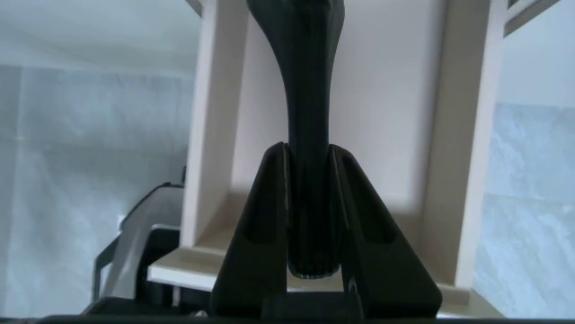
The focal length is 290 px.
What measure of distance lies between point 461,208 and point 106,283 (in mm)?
835

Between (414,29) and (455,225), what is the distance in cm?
32.9

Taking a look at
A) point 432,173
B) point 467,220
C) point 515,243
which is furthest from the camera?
point 515,243

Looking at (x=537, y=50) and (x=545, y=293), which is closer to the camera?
(x=537, y=50)

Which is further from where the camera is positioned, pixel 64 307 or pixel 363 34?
pixel 64 307

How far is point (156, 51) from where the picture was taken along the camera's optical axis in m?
0.565

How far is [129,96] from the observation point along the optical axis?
1.001 m

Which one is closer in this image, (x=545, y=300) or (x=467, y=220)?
(x=467, y=220)

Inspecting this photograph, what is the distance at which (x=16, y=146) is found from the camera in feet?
3.286

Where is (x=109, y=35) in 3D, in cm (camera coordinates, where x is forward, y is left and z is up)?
(49.3, 30.1, 21.6)

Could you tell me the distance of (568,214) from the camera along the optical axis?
2.633 ft

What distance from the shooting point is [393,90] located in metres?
0.505

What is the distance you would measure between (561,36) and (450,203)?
26.5cm

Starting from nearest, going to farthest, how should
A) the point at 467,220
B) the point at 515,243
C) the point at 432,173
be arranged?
the point at 467,220 < the point at 432,173 < the point at 515,243

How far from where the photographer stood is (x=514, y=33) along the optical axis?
0.379 meters

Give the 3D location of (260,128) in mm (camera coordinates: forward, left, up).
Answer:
(519, 45, 59)

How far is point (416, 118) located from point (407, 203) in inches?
5.78

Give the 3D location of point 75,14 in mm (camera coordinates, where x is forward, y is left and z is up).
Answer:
(415, 301, 211)

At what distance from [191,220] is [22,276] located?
112.8cm

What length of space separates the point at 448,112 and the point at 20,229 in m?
1.394

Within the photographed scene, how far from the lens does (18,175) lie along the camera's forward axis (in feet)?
3.406

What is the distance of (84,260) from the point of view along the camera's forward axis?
1039 mm

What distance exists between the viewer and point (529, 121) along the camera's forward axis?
80.1 cm
